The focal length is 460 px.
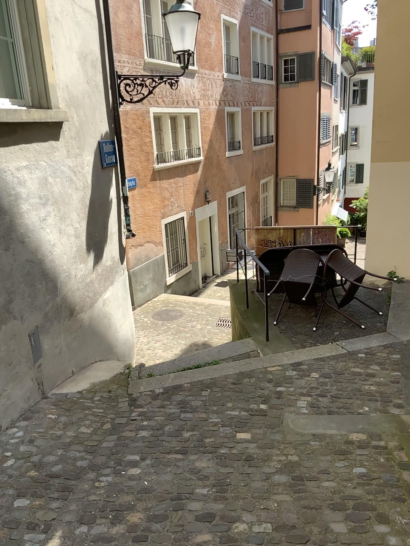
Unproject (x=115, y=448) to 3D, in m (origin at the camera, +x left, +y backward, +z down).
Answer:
(0.62, -3.14, 1.22)

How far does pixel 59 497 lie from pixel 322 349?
10.1ft

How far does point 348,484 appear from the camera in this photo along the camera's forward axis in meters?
2.54

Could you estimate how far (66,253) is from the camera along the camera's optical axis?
4.41 m

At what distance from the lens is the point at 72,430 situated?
134 inches

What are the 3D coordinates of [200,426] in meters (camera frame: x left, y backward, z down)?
(0.04, -3.42, 1.17)

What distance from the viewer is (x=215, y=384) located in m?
4.27

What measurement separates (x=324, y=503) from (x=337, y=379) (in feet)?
6.06

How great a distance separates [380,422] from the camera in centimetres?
329

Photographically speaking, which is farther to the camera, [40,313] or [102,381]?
[102,381]

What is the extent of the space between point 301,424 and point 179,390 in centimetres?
127

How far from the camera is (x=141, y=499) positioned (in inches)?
99.6

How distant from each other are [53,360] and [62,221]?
1.29m

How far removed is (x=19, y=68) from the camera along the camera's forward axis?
12.8 ft

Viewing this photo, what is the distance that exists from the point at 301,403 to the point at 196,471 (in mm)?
1298

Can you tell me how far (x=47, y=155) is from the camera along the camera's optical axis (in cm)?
396

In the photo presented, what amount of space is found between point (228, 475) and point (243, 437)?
1.68ft

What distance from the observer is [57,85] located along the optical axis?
4156 mm

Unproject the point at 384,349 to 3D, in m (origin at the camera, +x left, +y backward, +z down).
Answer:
(-1.85, -4.72, 0.81)
